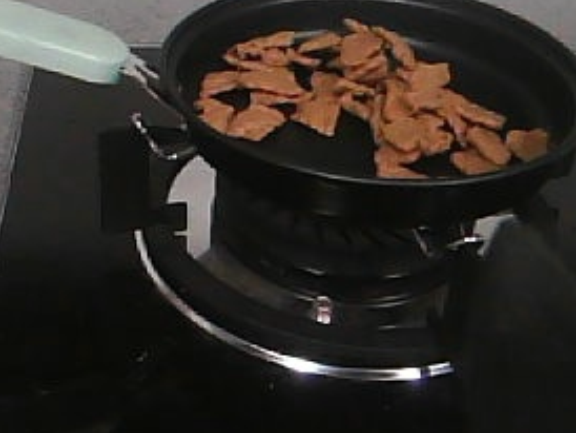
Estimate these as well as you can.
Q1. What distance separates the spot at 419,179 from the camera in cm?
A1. ~34.2cm

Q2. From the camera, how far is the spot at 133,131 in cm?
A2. ~39.5cm

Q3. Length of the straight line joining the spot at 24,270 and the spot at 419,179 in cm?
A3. ~17.6cm

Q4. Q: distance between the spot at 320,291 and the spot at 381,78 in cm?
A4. ~8.9cm

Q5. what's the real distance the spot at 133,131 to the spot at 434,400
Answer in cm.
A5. ~14.8cm

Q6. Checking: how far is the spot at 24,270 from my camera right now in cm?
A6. ~42.5cm

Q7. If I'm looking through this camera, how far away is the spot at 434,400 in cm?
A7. ~38.8cm

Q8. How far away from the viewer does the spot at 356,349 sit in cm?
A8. ~38.9cm

